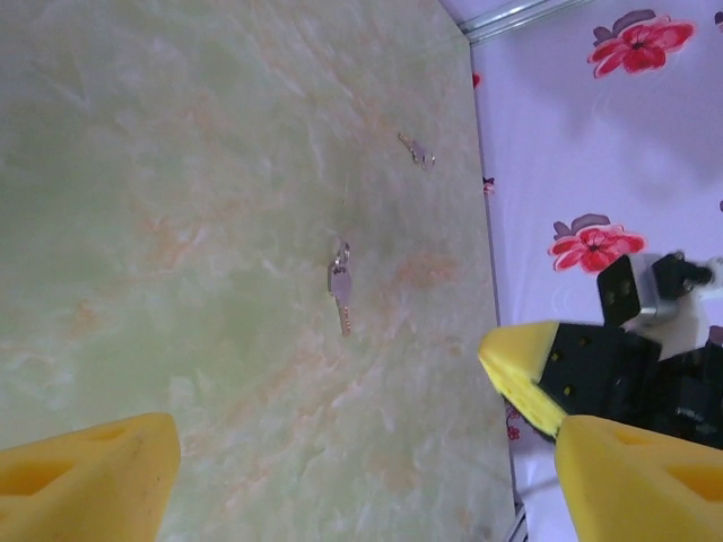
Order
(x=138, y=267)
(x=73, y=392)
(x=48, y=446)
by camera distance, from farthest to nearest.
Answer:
(x=138, y=267)
(x=73, y=392)
(x=48, y=446)

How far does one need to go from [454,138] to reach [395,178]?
0.195m

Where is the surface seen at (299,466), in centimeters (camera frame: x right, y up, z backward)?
(-3.8, -12.0, -26.9)

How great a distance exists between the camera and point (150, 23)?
21.5cm

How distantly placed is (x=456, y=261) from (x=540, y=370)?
31.4 centimetres

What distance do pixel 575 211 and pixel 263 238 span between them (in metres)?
0.521

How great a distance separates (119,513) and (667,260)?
0.291 metres

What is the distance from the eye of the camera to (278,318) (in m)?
0.268

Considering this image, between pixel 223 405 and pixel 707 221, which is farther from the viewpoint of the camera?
pixel 707 221

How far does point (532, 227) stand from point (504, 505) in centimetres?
39.0

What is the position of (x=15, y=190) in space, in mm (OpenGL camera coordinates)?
(-127, 29, -161)

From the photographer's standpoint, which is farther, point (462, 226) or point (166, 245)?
point (462, 226)

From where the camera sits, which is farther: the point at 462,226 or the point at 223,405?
the point at 462,226

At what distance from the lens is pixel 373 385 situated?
1.145 feet

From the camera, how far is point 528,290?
26.10 inches

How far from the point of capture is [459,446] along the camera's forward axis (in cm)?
47.9

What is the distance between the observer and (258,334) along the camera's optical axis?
0.830ft

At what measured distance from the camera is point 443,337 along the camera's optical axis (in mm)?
473

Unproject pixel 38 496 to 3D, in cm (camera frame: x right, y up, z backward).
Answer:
(-4.5, -3.1, -6.1)

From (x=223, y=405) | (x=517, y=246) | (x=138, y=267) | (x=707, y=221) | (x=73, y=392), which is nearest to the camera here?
(x=73, y=392)

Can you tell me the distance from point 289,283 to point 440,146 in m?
0.323

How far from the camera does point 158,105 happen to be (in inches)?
8.46

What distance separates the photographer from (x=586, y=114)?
24.65 inches
